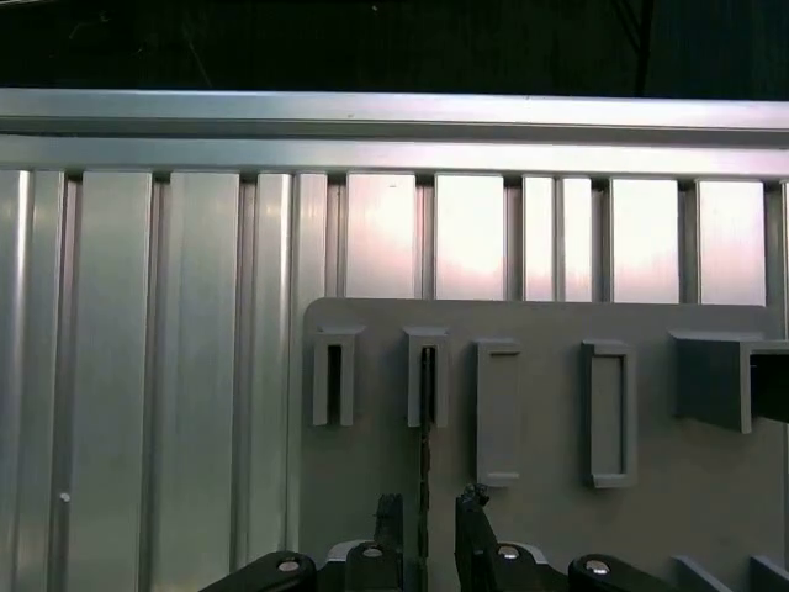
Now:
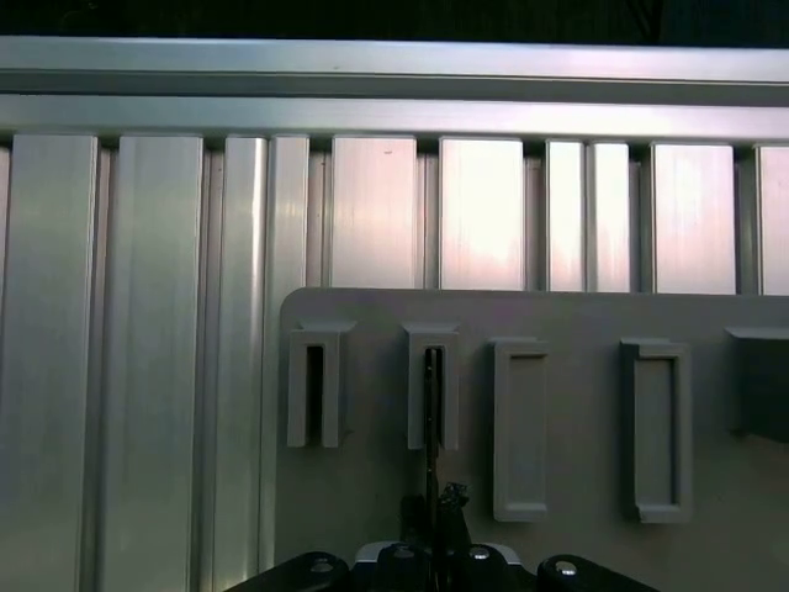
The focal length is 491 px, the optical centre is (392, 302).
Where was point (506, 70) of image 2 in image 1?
[489, 118]
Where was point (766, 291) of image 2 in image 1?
[703, 301]
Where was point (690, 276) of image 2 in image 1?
[641, 288]
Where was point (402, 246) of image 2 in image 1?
[404, 262]
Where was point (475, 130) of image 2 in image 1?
[464, 167]
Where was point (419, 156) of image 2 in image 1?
[418, 187]
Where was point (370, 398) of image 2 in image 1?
[377, 388]
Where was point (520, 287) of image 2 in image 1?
[502, 298]
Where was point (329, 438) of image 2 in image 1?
[346, 418]
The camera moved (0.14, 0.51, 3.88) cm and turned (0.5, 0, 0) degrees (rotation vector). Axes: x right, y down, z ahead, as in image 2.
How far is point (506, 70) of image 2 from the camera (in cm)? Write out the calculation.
Match in image 1: (489, 118)
Lens distortion: small
Without the rotation = (489, 118) rotated by (-0.5, 0, 0) degrees = (489, 123)
Disparity in y = 123 − 70 = 53 px
Pixels from centre = 123 − 302 = -179 px
Depth = (focal length × move down − pixels from centre × move ahead) / disparity = (491 × 0.51 − (-179) × 3.88) / 53 = (250.41 − (-694.52)) / 53 = 944.93 / 53 = 17.8 cm
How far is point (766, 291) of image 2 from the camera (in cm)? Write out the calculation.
Match in image 1: (703, 301)
Lens distortion: small
Without the rotation = (703, 301) rotated by (-0.5, 0, 0) degrees = (703, 305)
Disparity in x = 703 − 766 = -63 px
Pixels from centre = 703 − 392 = 311 px
Depth = (focal length × move right − pixels from centre × move ahead) / disparity = (491 × 0.14 − 311 × 3.88) / (-63) = (68.74 − 1206.68) / (-63) = -1137.94 / (-63) = 18.1 cm
